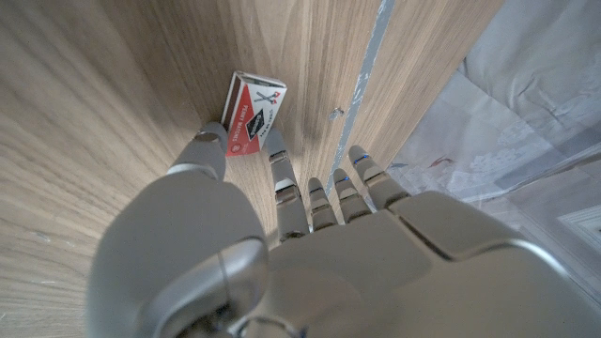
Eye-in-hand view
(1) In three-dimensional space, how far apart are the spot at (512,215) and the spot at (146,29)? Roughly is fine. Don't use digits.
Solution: Five hundred fifty-eight millimetres.
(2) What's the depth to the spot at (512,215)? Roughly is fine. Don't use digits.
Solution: Three hundred eighty-two millimetres.
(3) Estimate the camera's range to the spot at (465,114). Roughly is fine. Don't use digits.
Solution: Three hundred seventy-nine millimetres.
